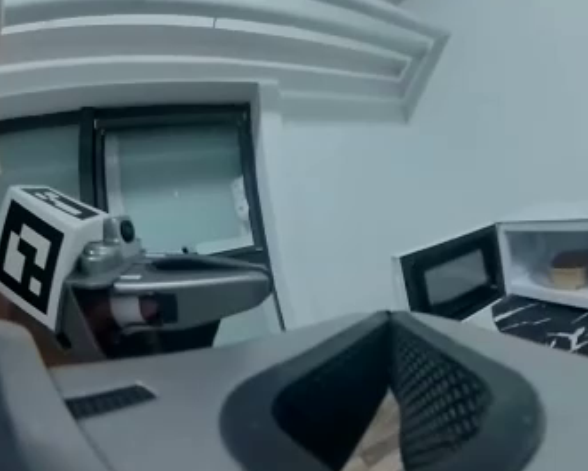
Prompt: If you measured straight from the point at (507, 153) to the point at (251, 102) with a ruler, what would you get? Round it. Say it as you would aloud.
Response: One hundred forty centimetres.

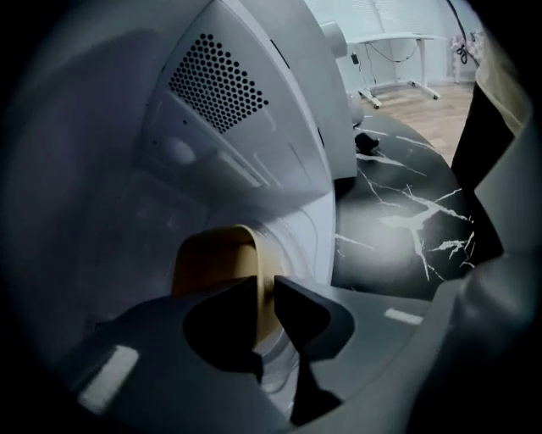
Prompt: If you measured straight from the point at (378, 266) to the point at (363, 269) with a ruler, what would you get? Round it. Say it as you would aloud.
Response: Two centimetres.

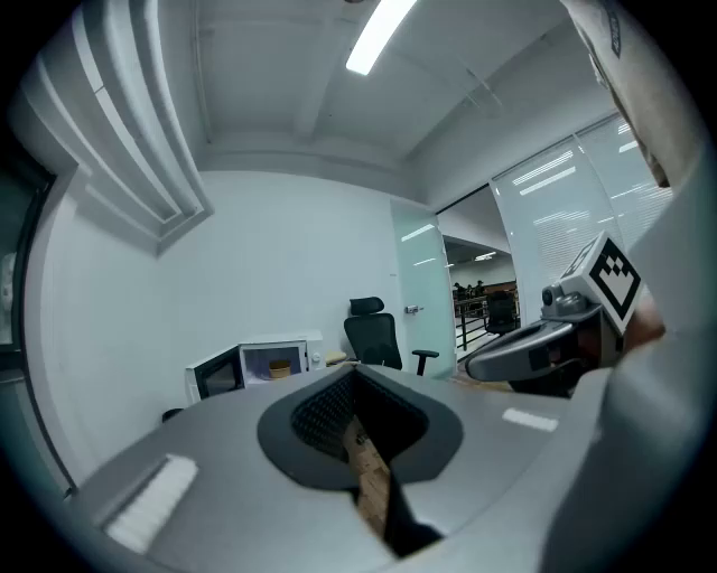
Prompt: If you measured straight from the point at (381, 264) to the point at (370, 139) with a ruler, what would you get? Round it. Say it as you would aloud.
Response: Two hundred centimetres.

